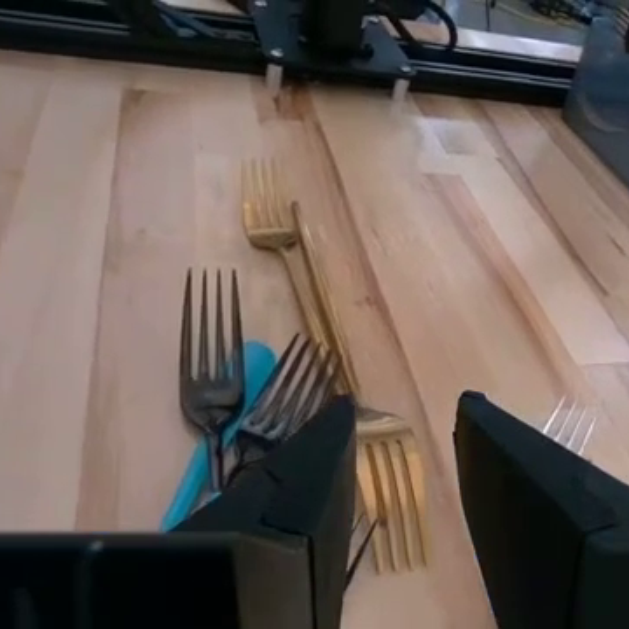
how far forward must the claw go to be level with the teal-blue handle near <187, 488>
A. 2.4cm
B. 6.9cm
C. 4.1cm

B. 6.9cm

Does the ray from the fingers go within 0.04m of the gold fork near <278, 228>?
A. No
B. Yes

A. No

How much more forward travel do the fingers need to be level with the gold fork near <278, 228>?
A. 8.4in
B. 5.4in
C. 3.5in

A. 8.4in

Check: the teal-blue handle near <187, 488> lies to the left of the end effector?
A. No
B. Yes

B. Yes

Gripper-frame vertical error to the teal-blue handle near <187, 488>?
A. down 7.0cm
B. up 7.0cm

A. down 7.0cm

